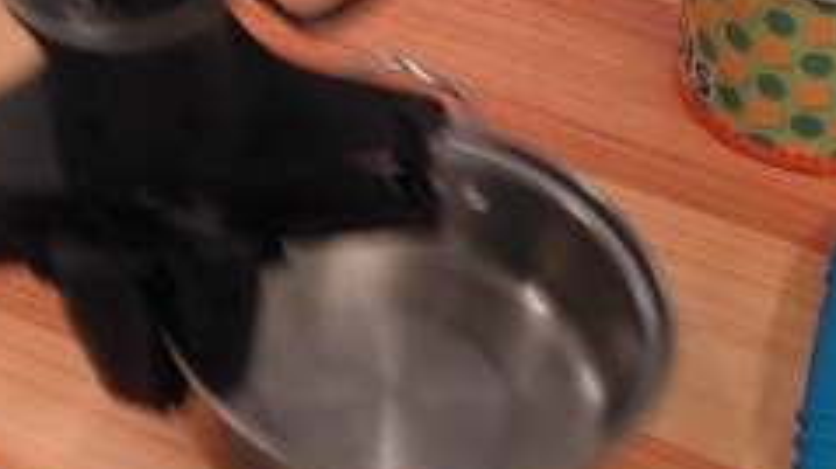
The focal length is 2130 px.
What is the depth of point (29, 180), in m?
0.366
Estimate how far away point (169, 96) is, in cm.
34.9
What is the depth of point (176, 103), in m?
0.351
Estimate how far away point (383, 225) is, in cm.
38.9
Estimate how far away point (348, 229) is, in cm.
38.9
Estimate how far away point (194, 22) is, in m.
0.330
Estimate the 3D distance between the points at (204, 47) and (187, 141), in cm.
2.3
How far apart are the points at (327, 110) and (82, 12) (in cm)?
6.0
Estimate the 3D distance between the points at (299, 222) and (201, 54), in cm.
5.4
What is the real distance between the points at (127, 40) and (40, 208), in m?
0.069
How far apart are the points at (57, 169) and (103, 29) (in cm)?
4.9
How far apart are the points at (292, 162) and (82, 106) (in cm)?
4.0
